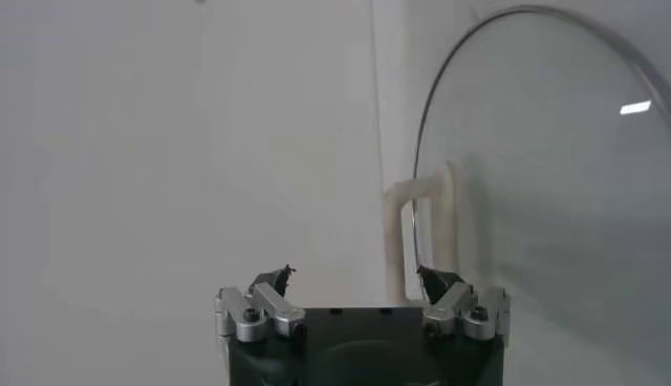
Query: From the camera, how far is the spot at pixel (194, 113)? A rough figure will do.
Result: about 0.50m
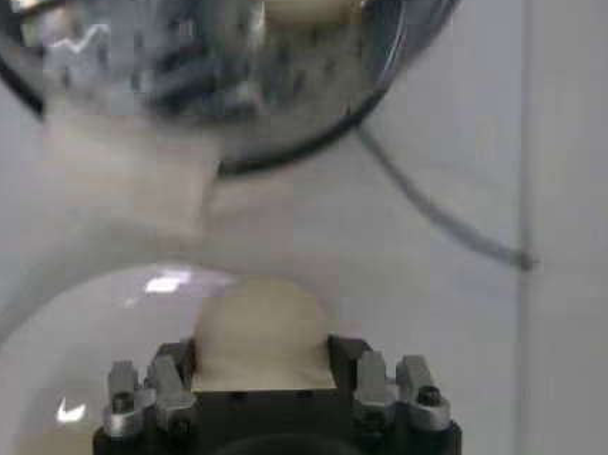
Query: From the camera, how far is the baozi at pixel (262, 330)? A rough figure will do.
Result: about 0.24m
